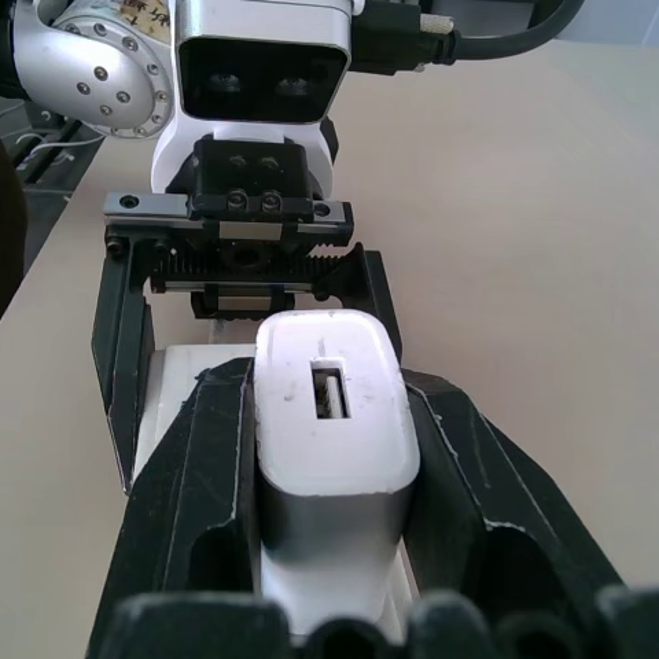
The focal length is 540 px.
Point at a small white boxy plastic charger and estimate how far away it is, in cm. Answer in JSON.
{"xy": [337, 446], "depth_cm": 7.3}
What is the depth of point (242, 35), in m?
0.13
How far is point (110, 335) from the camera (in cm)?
14.2
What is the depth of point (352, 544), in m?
0.08
